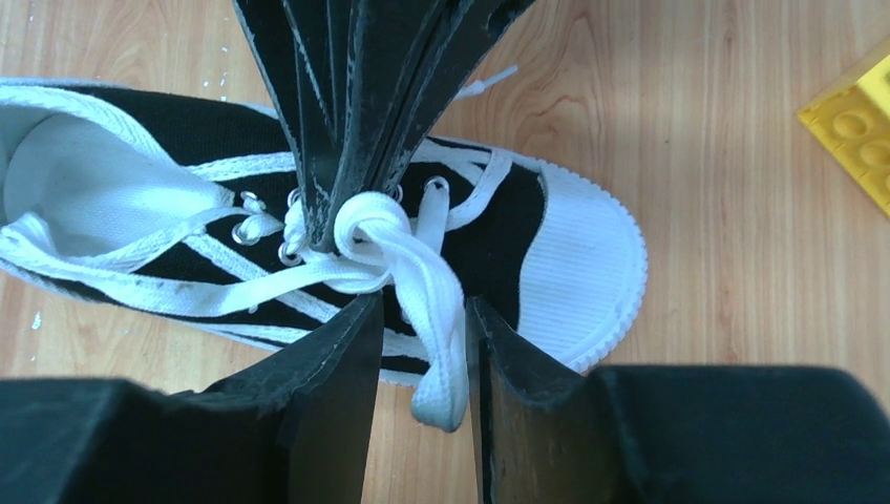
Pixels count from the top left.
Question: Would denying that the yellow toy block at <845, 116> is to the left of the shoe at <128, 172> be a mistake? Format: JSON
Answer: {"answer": "no"}

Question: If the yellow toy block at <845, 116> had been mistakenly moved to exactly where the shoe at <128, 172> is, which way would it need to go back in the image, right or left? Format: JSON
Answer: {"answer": "right"}

